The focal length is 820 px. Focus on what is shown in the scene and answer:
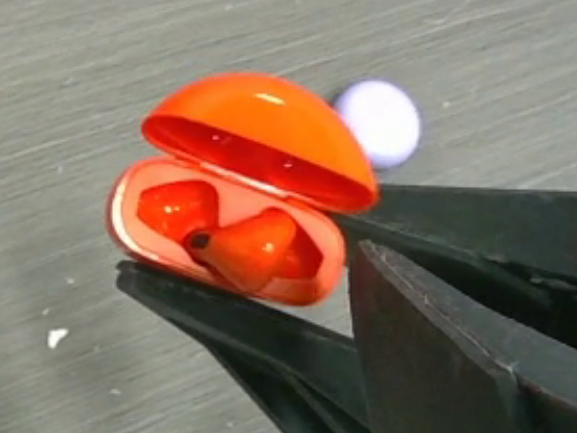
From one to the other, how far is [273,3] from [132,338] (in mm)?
205

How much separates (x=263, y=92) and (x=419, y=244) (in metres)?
0.048

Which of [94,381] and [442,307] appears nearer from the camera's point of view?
[442,307]

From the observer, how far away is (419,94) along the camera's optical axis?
1.581 ft

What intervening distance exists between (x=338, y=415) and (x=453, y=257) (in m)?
0.043

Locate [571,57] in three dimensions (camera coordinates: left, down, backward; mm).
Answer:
(-174, -100, -531)

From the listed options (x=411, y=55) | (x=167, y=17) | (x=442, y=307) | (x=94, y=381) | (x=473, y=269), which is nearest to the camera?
(x=442, y=307)

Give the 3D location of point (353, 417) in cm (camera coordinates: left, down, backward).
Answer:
(-1.2, 4.0, -16.8)

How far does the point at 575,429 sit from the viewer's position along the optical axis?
2.94 inches

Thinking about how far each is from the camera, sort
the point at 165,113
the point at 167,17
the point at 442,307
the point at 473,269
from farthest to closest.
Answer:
the point at 167,17 → the point at 473,269 → the point at 165,113 → the point at 442,307

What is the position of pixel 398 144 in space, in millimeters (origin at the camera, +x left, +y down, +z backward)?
(-57, -39, -444)

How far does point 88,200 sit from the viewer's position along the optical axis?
39.4cm

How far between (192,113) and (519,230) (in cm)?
7.0

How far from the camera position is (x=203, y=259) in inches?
6.21

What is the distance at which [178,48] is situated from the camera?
0.432 metres

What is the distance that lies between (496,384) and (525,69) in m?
0.455

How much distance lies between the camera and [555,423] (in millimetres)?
78

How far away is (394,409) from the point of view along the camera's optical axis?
127 millimetres

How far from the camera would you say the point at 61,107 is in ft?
1.313

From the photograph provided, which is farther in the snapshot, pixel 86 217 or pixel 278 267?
pixel 86 217

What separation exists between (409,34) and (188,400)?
249 millimetres

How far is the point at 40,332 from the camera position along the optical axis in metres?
0.370

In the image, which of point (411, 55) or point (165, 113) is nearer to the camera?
point (165, 113)
